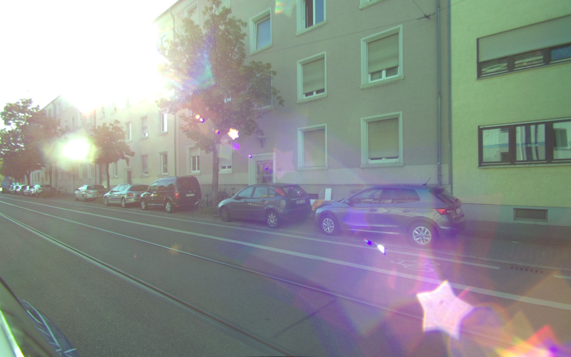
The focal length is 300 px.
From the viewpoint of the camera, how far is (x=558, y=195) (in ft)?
26.7

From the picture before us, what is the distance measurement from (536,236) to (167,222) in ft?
39.7

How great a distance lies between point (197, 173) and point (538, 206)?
17539 mm

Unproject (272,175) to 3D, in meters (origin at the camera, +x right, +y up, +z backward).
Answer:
(-0.46, 0.08, -15.54)

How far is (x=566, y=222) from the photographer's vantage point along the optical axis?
8.04 metres

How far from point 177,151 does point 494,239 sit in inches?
757

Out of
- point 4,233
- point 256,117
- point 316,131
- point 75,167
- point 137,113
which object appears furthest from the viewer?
point 75,167

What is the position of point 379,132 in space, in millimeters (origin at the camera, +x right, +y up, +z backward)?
(3866, 1739, -11708)

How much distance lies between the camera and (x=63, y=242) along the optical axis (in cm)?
774

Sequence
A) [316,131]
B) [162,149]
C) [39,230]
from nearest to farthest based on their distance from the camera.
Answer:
1. [39,230]
2. [316,131]
3. [162,149]

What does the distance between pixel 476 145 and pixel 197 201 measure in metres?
11.1

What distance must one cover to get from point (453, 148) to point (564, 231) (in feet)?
11.5

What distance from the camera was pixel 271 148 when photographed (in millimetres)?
15287

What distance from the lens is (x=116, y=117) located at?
2915 cm

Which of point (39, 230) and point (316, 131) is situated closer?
point (39, 230)

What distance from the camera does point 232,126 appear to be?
41.5 feet

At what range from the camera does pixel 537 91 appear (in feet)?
27.6

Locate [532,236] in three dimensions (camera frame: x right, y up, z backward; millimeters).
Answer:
(6195, -1426, -7306)

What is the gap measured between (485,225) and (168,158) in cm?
2008

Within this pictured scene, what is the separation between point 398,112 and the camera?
36.2ft

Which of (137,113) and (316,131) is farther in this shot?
(137,113)

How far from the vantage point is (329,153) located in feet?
42.6

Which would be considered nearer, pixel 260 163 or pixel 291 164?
pixel 291 164
